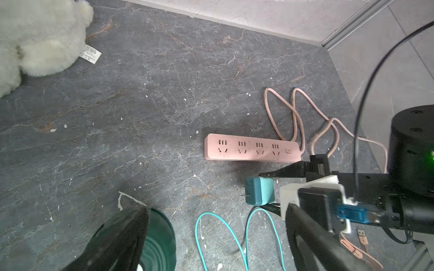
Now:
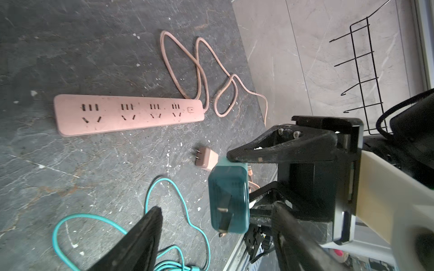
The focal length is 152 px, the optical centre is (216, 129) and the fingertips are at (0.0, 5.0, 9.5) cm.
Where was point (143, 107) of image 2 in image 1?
[251, 145]
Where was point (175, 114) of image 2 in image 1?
[274, 153]
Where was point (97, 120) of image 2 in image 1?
[225, 151]
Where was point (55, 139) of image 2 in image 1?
[202, 160]
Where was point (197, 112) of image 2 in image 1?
[294, 153]
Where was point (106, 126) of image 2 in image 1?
[229, 156]
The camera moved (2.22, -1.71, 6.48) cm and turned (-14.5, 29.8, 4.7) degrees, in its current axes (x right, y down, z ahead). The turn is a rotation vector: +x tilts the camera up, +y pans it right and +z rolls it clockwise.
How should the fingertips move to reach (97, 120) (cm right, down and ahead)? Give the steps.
Match in image 1: (225, 151)
Lens distortion: small
Without the rotation = (225, 151) rotated by (14.5, -29.8, -4.7) degrees = (141, 114)
Shift in x = 141 - 97 = 44 px
Pixels from centre = 141 - 216 = -75 px
Depth = (focal length * move right - pixels from centre * move ahead) / shift = (152 * 2.22 - (-75) * 6.48) / 44 = (337.44 - (-486)) / 44 = 823.44 / 44 = 18.7 cm
Right of the camera = (x - centre x) * depth / focal length = (97 - 216) * 18.7 / 152 = -14.6 cm
Down from the camera = (y - centre y) * depth / focal length = (120 - 129) * 18.7 / 152 = -1.1 cm
From the fingertips = (right, down, depth) - fingertips = (-14.6, -1.1, 18.7) - (0.0, 5.0, 9.5) = (-14.6, -6.1, 9.2) cm
Between the fingers? no
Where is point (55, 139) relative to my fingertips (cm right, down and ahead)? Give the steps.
Match in image 1: (202, 160)
Lens distortion: small
Without the rotation = (202, 160) rotated by (14.5, -29.8, -4.7) degrees = (112, 128)
Shift in x = 112 - 55 = 57 px
Pixels from centre = 112 - 216 = -104 px
Depth = (focal length * move right - pixels from centre * move ahead) / shift = (152 * 2.22 - (-104) * 6.48) / 57 = (337.44 - (-673.92)) / 57 = 1011.36 / 57 = 17.7 cm
Right of the camera = (x - centre x) * depth / focal length = (55 - 216) * 17.7 / 152 = -18.7 cm
Down from the camera = (y - centre y) * depth / focal length = (139 - 129) * 17.7 / 152 = 1.2 cm
From the fingertips = (right, down, depth) - fingertips = (-18.7, 1.2, 17.7) - (0.0, 5.0, 9.5) = (-18.7, -3.8, 8.2) cm
Between the fingers? no
